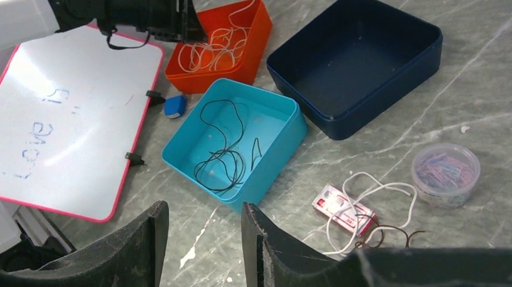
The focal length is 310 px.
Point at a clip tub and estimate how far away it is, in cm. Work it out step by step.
Location: (445, 170)
Opposite edges: (429, 203), (458, 145)
Span in the image = √((458 - 429)² + (203 - 145)²) = 65 px
Real span ≈ 6.9 cm
Depth = focal length × real span / span in the image = 310 × 6.9 / 65 = 32.9 cm
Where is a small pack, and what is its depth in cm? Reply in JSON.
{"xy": [344, 206], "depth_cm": 39.2}
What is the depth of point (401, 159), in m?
0.399
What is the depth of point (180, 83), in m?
0.635
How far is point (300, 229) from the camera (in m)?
0.422
